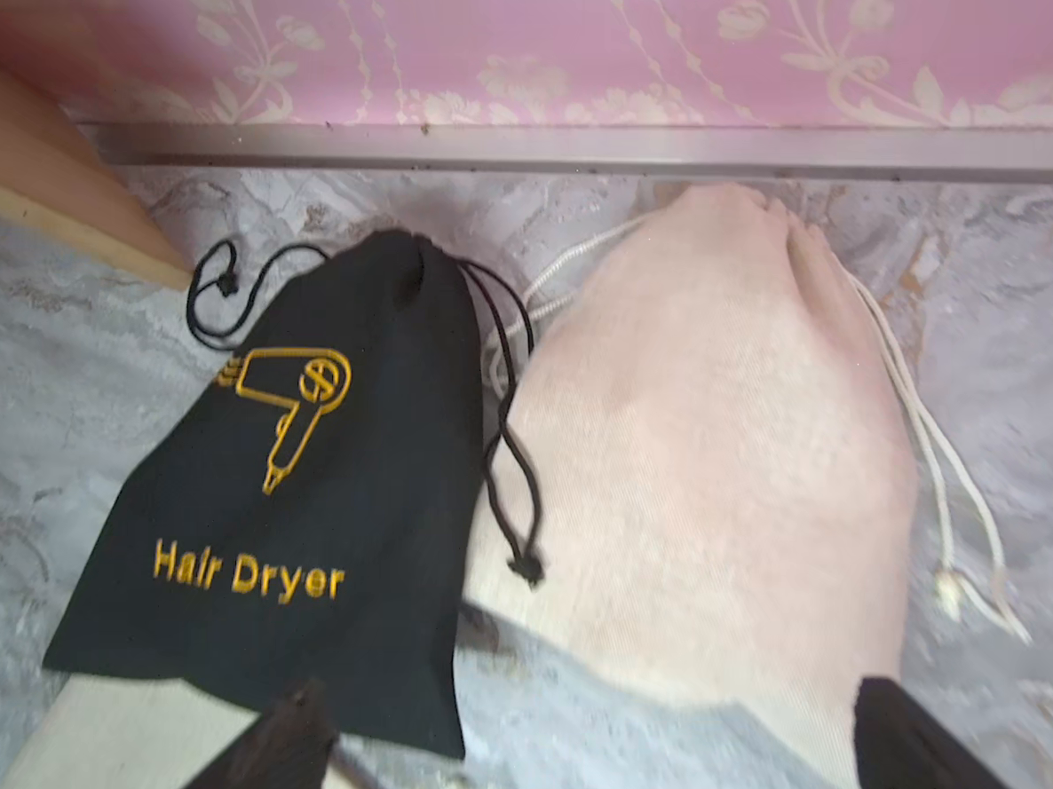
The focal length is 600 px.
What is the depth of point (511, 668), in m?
0.30
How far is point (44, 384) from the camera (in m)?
0.39
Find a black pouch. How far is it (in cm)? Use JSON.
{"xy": [276, 558], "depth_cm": 26.0}
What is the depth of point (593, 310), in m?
0.27
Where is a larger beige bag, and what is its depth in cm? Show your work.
Location: (708, 425)
Edge pixels: (639, 693), (837, 261)
Apparent size = √((837 - 639)² + (693 - 261)²) = 475 px
Physical size ≈ 18.6 cm
Depth = focal length × physical size / apparent size = 600 × 18.6 / 475 = 23.5 cm
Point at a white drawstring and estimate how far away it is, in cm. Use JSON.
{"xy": [957, 588], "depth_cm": 26.1}
